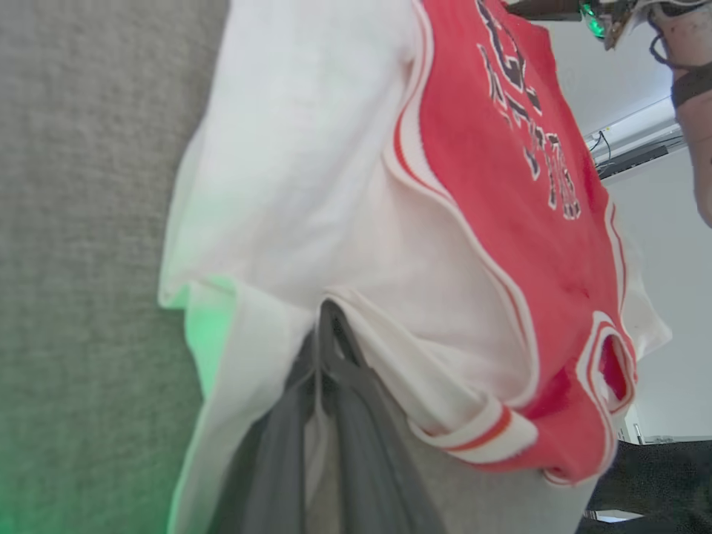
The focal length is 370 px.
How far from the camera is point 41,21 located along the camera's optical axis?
60mm

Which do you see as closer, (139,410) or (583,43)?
(139,410)

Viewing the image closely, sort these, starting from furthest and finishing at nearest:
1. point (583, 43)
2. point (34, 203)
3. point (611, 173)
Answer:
1. point (611, 173)
2. point (583, 43)
3. point (34, 203)

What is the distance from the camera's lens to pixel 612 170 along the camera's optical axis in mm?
1412

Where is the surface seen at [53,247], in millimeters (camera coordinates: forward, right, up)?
(57, -52, 3)

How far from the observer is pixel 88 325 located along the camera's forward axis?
0.059m

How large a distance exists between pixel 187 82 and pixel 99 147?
27mm

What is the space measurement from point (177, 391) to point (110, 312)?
0.020 m

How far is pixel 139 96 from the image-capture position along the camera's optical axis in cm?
7.1

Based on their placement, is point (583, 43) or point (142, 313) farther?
point (583, 43)

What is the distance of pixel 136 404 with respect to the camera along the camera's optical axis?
0.207ft

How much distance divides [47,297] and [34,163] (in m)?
0.024

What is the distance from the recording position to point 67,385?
5.6 centimetres

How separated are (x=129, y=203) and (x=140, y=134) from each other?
0.050ft

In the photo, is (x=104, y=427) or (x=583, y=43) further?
(x=583, y=43)

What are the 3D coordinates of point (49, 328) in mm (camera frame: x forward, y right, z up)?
(55, -51, -10)

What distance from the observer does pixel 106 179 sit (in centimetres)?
6.4

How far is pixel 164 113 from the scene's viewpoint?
7.4 cm

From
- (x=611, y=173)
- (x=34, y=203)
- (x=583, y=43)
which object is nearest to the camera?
(x=34, y=203)

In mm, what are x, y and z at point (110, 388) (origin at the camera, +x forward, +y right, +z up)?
(60, -43, -22)

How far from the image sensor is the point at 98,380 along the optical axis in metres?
0.059
